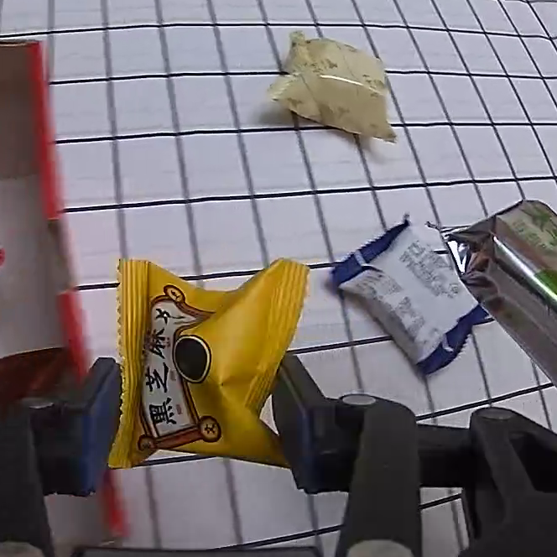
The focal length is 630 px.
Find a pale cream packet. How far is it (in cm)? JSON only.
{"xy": [334, 85], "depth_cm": 36.0}
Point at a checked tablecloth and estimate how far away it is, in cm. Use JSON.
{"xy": [204, 1], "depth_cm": 43.9}
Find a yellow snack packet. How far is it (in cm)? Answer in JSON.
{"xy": [204, 366], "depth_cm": 14.1}
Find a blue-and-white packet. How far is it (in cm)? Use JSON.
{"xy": [409, 294], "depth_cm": 32.1}
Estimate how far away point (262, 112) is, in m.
0.393
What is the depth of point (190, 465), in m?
0.286
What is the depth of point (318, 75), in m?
0.360
